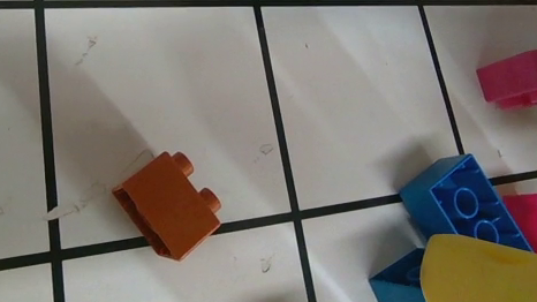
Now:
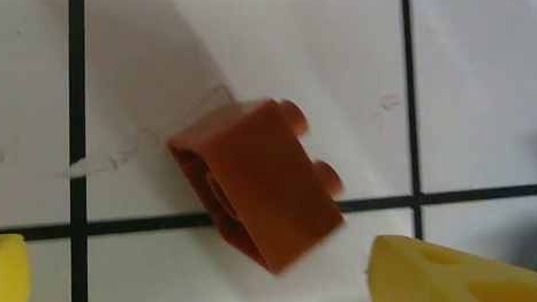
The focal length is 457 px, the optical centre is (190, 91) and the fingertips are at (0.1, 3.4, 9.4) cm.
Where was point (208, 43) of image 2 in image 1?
[134, 122]
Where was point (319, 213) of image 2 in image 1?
[204, 220]
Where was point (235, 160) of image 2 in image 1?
[146, 191]
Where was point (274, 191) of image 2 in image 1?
[172, 208]
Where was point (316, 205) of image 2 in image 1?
[201, 215]
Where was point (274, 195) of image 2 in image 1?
[172, 210]
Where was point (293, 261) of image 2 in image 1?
[189, 251]
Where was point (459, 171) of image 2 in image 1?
[326, 191]
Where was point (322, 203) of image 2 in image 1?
[203, 212]
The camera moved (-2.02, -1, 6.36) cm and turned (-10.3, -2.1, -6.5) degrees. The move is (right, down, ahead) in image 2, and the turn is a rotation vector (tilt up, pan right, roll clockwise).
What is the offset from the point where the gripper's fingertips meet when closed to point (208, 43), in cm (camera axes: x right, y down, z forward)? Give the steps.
In image 1: (134, 122)
Lens distortion: small
Corrected for the turn = (134, 122) rotated by (10.3, 2.1, 6.5) degrees = (152, 34)
Shift in x = 152 − 208 = -56 px
Pixels from centre = 152 − 190 = -38 px
Depth = (focal length × move right − pixels from centre × move ahead) ÷ shift = (457 × (-2.02) − (-38) × 6.36) ÷ (-56) = (-923.14 − (-241.68)) ÷ (-56) = -681.46 ÷ (-56) = 12.2 cm
Right of the camera = (x − centre x) × depth ÷ focal length = (208 − 190) × 12.2 ÷ 457 = 0.5 cm
Down from the camera = (y − centre y) × depth ÷ focal length = (43 − 91) × 12.2 ÷ 457 = -1.3 cm
Offset = (right, down, depth) − fingertips = (0.5, -1.3, 12.2) − (0.1, 3.4, 9.4) = (0.4, -4.7, 2.8) cm
If I closed now, would that point be between the fingertips? no
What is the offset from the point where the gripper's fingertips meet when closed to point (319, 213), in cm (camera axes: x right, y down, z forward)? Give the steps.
In image 1: (204, 220)
Lens distortion: small
Corrected for the turn = (204, 220) rotated by (10.3, 2.1, 6.5) degrees = (210, 137)
Shift in x = 210 − 319 = -109 px
Pixels from centre = 210 − 190 = 20 px
Depth = (focal length × move right − pixels from centre × move ahead) ÷ shift = (457 × (-2.02) − 20 × 6.36) ÷ (-109) = (-923.14 − 127.2) ÷ (-109) = -1050.34 ÷ (-109) = 9.6 cm
Right of the camera = (x − centre x) × depth ÷ focal length = (319 − 190) × 9.6 ÷ 457 = 2.7 cm
Down from the camera = (y − centre y) × depth ÷ focal length = (213 − 91) × 9.6 ÷ 457 = 2.6 cm
Offset = (right, down, depth) − fingertips = (2.7, 2.6, 9.6) − (0.1, 3.4, 9.4) = (2.6, -0.8, 0.2) cm
If I closed now, would that point be between the fingertips? maybe
